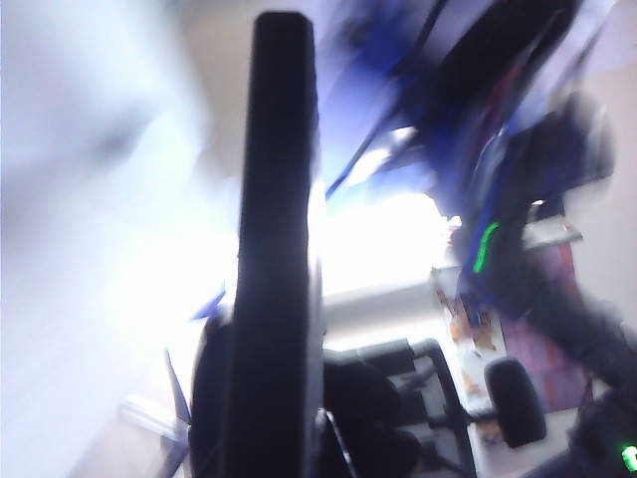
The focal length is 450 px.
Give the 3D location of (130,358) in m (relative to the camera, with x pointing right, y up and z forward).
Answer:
(-0.131, -0.079, 0.304)

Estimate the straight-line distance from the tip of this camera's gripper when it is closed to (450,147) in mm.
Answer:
212

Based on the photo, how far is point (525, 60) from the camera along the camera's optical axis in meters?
0.231

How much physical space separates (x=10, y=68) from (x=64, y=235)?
10.8 centimetres

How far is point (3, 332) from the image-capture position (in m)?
0.215

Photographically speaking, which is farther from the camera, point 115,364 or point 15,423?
point 115,364

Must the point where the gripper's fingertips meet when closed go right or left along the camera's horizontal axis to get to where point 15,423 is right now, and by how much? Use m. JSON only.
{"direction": "left", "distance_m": 0.135}

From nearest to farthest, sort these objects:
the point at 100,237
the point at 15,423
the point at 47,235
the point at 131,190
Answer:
the point at 15,423 < the point at 47,235 < the point at 100,237 < the point at 131,190

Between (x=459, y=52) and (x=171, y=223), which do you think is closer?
(x=459, y=52)

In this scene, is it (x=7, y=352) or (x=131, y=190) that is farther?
(x=131, y=190)

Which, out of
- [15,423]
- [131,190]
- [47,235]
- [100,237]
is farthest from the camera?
[131,190]

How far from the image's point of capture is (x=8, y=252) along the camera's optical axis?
22.9 centimetres

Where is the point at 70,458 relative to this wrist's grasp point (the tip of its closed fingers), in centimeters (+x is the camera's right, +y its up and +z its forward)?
(-12.4, -7.5, 14.0)

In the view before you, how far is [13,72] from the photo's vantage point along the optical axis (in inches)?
7.66

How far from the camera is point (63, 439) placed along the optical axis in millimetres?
233

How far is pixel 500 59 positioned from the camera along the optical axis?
228 millimetres

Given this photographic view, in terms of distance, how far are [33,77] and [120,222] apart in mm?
140

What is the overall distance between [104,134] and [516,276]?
29.7 centimetres

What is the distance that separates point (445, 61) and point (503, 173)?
83mm

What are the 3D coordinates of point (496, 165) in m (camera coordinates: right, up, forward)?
(0.101, 0.045, 0.271)

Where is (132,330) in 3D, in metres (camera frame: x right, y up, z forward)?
(-0.134, -0.062, 0.313)

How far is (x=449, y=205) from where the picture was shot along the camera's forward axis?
30.5cm

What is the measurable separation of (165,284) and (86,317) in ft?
0.327

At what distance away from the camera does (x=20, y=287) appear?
0.231 metres

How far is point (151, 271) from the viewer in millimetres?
354

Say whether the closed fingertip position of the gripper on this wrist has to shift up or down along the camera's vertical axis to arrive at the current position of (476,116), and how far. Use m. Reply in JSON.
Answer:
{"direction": "up", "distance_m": 0.105}

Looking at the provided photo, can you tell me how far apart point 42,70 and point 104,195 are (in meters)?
0.119
